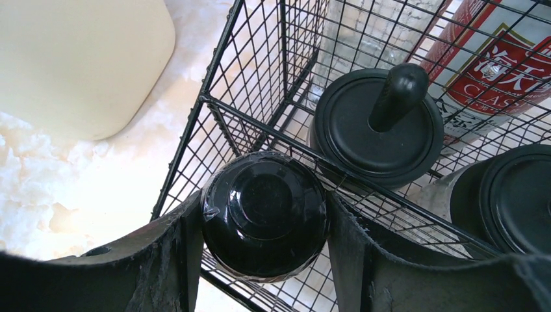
Q: If you stood opposite the camera facing the lens, which side is the black knobbed lid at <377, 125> on, right or left?
A: Left.
Q: If objects are stored in an array ordered by image column, with index 0 at the left, which gets index 0: the bottle at <477, 106> or the black knobbed lid?
A: The black knobbed lid.
Q: Reading the camera's view from left to right, is the gripper reached after the bottle at <477, 106>?
A: No.
